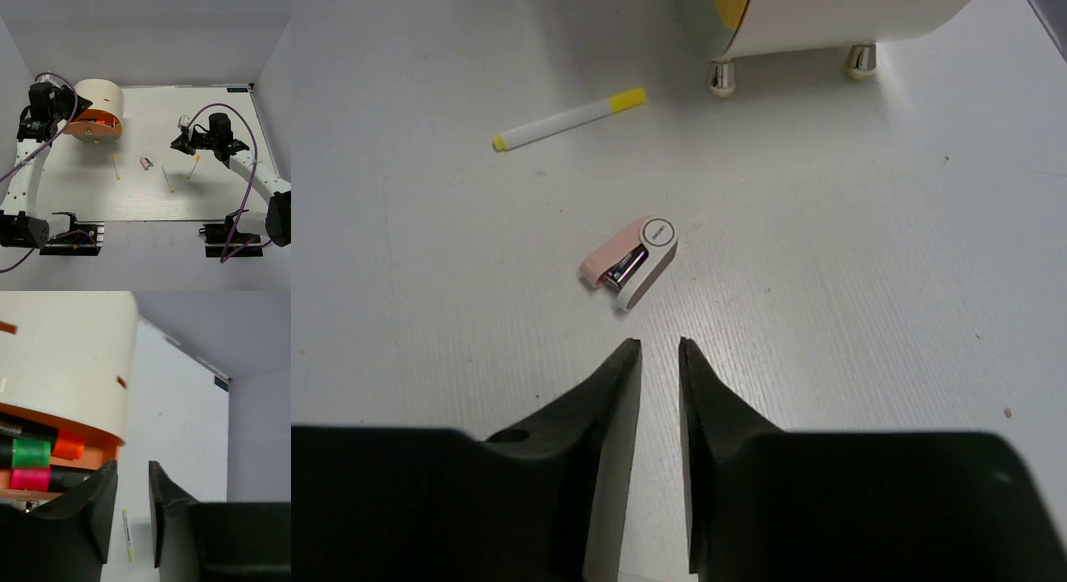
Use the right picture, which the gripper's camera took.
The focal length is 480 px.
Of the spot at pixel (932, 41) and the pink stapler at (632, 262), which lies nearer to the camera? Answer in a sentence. Of the spot at pixel (932, 41) and the pink stapler at (632, 262), the lower depth value goes to the pink stapler at (632, 262).
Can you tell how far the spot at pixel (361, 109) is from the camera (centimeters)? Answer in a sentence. The camera sees the spot at pixel (361, 109) at a depth of 35.6 centimeters.
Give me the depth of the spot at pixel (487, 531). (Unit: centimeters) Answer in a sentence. From where the picture was taken, the spot at pixel (487, 531) is about 4.1 centimeters away.
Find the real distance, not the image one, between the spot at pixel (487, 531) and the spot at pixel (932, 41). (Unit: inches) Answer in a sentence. The Euclidean distance from the spot at pixel (487, 531) to the spot at pixel (932, 41) measures 21.2 inches.
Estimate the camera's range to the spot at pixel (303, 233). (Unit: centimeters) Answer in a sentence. The distance from the camera to the spot at pixel (303, 233) is 32.1 centimeters.
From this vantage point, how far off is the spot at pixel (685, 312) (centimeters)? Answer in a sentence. The spot at pixel (685, 312) has a depth from the camera of 33.0 centimeters.
